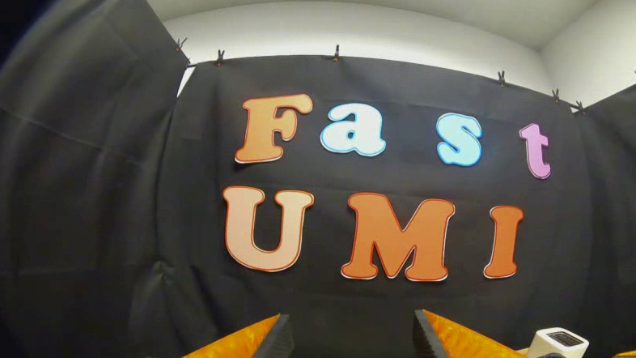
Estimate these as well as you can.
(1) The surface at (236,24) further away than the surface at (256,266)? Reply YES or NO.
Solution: YES
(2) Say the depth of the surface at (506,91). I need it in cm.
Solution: 90.0
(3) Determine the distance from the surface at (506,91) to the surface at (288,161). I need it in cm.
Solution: 103.9
